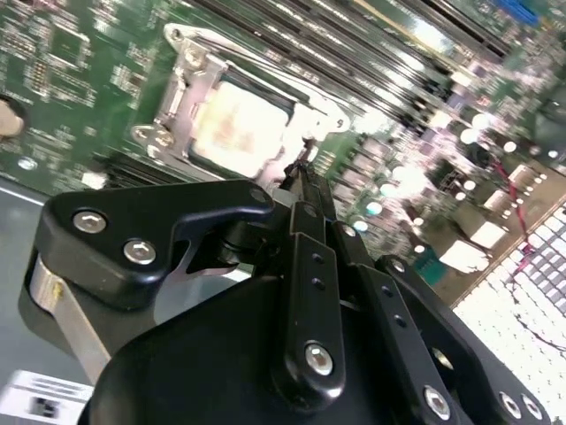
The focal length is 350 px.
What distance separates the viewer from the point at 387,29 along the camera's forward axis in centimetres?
17.0

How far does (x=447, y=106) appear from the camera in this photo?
0.174 meters

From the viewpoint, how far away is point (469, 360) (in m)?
0.092

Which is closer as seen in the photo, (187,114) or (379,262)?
(379,262)

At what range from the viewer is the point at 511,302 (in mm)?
187

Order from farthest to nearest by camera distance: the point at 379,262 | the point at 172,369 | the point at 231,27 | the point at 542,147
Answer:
1. the point at 542,147
2. the point at 231,27
3. the point at 379,262
4. the point at 172,369

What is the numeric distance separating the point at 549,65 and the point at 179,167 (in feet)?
0.683

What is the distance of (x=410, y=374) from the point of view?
0.231ft

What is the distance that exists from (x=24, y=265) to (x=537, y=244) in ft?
0.870

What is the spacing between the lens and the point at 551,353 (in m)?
0.159

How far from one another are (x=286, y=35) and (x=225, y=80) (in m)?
0.037

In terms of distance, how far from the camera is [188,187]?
4.01 inches

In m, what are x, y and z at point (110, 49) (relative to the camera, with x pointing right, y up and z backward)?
(-0.085, 0.079, -0.171)

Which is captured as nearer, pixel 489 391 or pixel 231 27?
pixel 489 391

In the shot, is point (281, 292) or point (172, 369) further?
point (281, 292)

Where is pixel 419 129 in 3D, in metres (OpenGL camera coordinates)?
(0.072, 0.042, -0.183)

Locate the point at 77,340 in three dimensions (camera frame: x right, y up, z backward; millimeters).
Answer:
(-42, -27, -72)

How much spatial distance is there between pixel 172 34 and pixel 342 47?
83mm

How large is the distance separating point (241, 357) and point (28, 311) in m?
0.056

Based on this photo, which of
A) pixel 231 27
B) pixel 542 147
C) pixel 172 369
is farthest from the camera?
pixel 542 147

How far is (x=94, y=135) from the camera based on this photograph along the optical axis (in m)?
0.193

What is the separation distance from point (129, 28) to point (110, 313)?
0.150m

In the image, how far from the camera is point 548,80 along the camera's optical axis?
0.187 m
